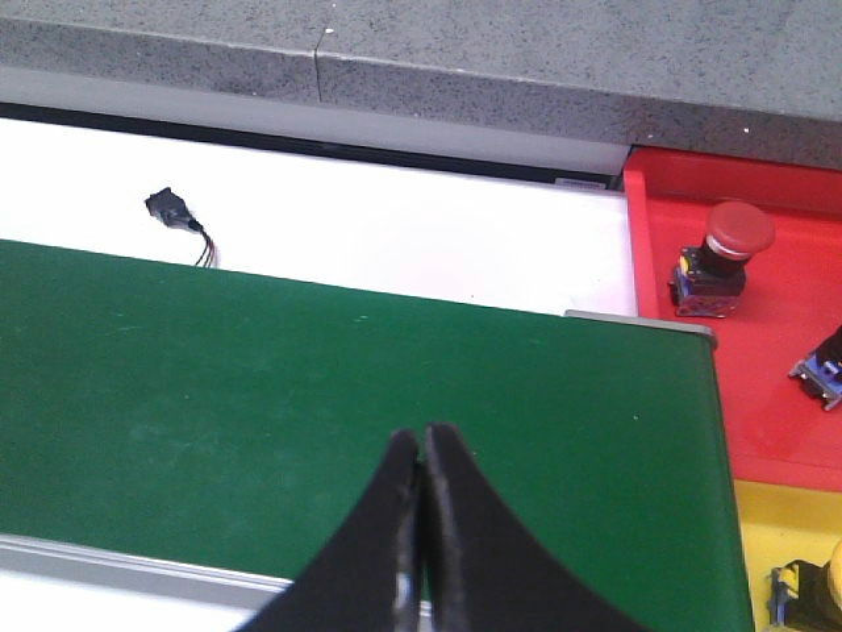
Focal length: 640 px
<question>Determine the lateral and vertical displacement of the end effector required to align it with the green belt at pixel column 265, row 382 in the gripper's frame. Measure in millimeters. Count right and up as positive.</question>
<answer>[-74, -72]</answer>
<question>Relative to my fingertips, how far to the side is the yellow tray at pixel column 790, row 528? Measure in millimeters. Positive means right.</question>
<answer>188</answer>
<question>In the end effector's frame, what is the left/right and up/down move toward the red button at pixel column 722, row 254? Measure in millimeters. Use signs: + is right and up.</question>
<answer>[172, -34]</answer>
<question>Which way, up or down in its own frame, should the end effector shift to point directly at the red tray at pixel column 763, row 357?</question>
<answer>down</answer>
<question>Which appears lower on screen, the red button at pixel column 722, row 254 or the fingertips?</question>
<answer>the fingertips</answer>
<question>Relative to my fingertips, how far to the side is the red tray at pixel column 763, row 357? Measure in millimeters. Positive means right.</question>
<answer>210</answer>
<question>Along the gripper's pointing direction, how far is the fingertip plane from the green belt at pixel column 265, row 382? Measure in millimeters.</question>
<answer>175</answer>
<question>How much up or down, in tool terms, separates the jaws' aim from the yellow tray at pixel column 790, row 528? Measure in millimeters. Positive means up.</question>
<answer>-154</answer>
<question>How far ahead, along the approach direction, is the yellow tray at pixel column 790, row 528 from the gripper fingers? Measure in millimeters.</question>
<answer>169</answer>
